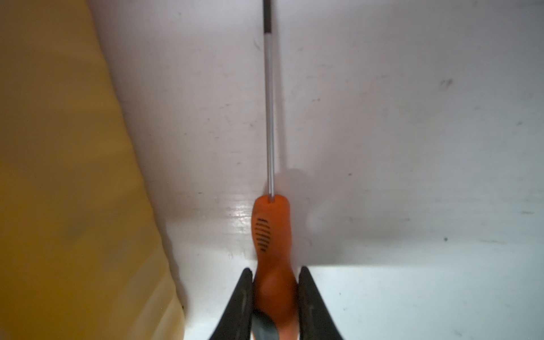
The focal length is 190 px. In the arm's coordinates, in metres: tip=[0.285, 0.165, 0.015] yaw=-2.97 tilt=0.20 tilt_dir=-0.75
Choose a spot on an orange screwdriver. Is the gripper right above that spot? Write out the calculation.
Orange screwdriver: pixel (274, 284)
Going straight down, the gripper lands at: (273, 277)
Offset right in the image: about 0.002 m
Offset up in the image: about 0.011 m (as if seen from straight overhead; perspective puts the point's pixel below the landing spot)
Image right, in the arm's axes = (cos(yaw), sin(yaw)) = (cos(-2.97), sin(-2.97)) = (-0.985, -0.171)
Image up, in the arm's axes = (-sin(yaw), cos(yaw)) = (0.171, -0.985)
Move = offset right * image right + offset up * image up = 0.002 * (-0.985, -0.171) + 0.011 * (0.171, -0.985) = (0.000, -0.011) m
New position = tip + move = (0.285, 0.165) + (0.000, -0.011) = (0.285, 0.154) m
Length of the move = sqrt(0.000^2 + (-0.011)^2) = 0.011 m
Lined up (within 0.02 m)? 0.011 < 0.02, so yes
